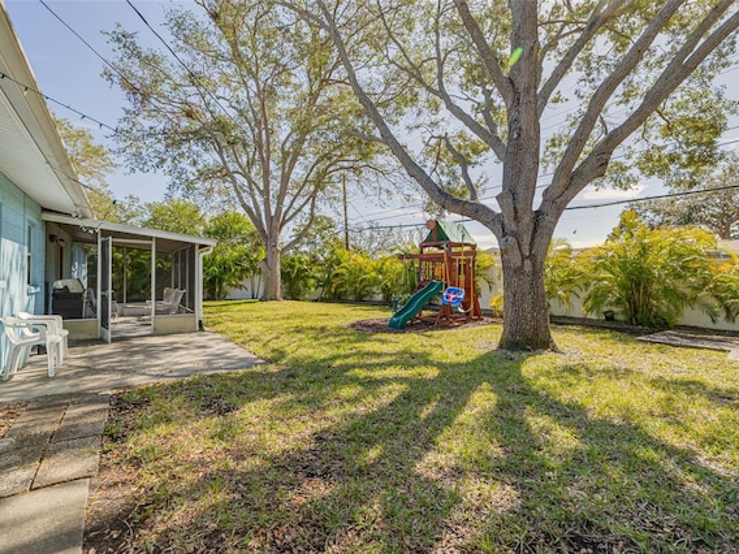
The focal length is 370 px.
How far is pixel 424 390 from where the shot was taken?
13.8 ft

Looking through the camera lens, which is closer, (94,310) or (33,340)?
(33,340)

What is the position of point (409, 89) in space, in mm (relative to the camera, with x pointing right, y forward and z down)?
(1150, 10730, -5464)

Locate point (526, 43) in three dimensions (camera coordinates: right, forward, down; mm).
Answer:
(2470, 5829, -3683)

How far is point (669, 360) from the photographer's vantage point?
5.57 meters

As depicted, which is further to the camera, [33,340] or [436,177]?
[436,177]

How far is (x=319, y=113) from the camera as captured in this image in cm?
1388

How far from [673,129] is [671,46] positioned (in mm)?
1830

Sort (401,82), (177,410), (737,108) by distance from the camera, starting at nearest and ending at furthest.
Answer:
1. (177,410)
2. (737,108)
3. (401,82)

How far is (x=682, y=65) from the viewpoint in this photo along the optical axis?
516 centimetres

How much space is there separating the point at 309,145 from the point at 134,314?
9.64m

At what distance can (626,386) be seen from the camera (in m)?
4.27

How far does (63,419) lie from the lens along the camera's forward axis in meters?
3.48

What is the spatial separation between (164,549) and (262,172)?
17090 mm

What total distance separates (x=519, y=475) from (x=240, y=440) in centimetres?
213

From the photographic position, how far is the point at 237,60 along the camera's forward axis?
12739 millimetres

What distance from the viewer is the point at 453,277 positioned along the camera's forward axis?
1082cm

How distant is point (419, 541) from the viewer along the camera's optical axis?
6.09ft

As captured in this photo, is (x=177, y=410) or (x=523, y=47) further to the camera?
(x=523, y=47)

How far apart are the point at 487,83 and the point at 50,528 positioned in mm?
9834

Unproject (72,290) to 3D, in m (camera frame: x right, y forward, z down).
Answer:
(-7.45, 9.22, 0.34)

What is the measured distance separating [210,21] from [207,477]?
14725 millimetres

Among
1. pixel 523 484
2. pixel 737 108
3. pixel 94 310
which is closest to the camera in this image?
pixel 523 484
